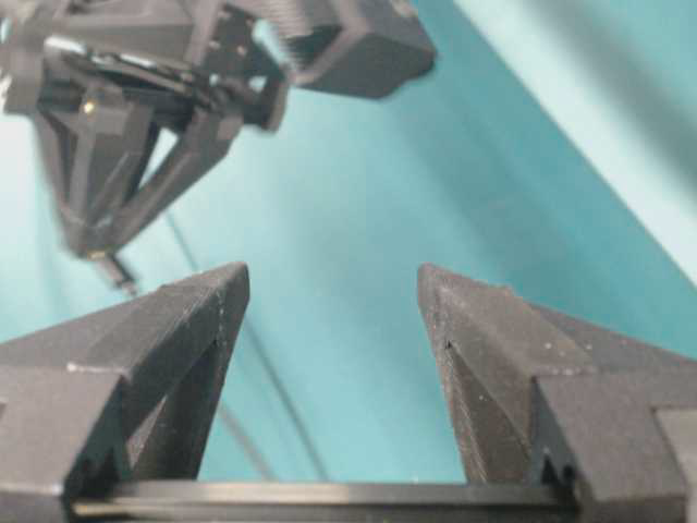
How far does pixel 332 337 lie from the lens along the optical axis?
16.52 inches

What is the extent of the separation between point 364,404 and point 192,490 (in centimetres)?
34.4

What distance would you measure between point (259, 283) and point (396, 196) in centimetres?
12.1

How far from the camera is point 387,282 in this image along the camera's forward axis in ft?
1.471

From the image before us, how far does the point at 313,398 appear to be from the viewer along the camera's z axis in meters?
0.398

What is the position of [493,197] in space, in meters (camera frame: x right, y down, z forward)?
(0.107, -0.053, 0.508)

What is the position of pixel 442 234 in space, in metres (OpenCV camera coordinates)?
(0.067, -0.024, 0.479)

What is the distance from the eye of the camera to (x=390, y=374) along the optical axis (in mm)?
419

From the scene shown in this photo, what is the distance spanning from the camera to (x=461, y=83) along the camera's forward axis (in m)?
0.553

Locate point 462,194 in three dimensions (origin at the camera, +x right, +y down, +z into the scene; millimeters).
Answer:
(84, -54, 501)

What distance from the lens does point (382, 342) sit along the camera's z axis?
42.8 cm

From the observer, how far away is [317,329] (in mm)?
419

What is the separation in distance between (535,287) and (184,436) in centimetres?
39.2

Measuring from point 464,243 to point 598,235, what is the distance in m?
0.111

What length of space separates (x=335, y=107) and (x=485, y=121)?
12.0cm

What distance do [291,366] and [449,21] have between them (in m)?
0.337

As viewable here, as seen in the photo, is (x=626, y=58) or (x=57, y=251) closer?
(x=57, y=251)

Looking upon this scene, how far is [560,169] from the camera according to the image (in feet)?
1.772

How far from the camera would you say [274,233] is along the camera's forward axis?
1.445ft
